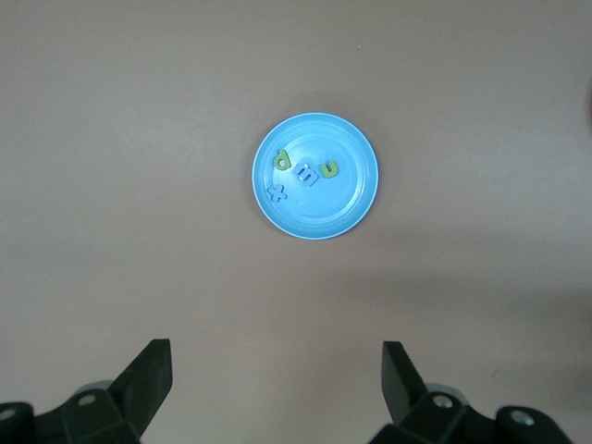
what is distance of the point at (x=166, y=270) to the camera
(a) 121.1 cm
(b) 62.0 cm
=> b
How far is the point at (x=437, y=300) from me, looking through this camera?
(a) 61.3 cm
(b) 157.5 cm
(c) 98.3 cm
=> a
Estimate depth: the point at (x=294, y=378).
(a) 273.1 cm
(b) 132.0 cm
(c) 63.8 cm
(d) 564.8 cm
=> c
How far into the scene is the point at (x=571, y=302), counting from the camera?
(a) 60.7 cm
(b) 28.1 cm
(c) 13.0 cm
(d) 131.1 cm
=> a
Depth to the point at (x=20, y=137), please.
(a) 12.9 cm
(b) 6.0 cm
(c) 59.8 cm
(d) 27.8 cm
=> c
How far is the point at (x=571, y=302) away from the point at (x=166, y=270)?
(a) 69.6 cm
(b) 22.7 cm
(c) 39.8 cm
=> a
